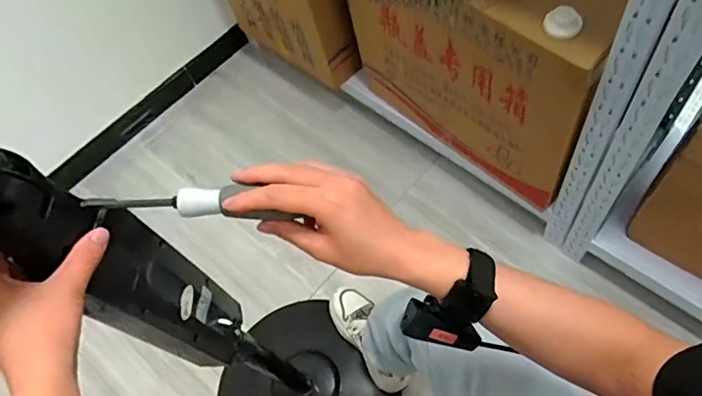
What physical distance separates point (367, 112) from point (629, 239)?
0.865 meters

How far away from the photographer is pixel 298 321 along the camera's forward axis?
1.192 metres

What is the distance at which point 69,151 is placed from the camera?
1801 millimetres

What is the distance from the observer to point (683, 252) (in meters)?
1.007

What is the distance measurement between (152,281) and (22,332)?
0.165 metres

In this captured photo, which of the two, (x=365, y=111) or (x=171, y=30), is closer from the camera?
(x=365, y=111)

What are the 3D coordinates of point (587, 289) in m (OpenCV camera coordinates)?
(0.610, 0.236, 1.199)

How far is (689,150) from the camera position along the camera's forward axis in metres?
0.844

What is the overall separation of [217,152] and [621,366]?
1.458 meters

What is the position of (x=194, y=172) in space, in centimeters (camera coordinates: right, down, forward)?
(-47.1, -7.1, 163.1)

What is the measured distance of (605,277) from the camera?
1.151m

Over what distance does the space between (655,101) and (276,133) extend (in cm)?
119.7

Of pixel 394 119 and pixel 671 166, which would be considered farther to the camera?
pixel 394 119

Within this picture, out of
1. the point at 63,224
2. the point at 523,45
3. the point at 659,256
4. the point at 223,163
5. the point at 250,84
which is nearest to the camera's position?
the point at 63,224

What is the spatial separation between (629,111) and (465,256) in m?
0.526

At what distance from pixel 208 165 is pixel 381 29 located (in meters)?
0.733

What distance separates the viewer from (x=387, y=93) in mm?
1397

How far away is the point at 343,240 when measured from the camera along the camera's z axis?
39.4 centimetres

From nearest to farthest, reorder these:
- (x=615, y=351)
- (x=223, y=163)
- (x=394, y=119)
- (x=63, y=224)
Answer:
(x=615, y=351)
(x=63, y=224)
(x=394, y=119)
(x=223, y=163)

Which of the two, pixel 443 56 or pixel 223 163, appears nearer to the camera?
pixel 443 56

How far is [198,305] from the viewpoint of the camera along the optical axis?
617 millimetres

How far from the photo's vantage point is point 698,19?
0.606 metres

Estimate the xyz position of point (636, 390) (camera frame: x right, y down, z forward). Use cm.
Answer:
(23.0, 15.5, 36.4)
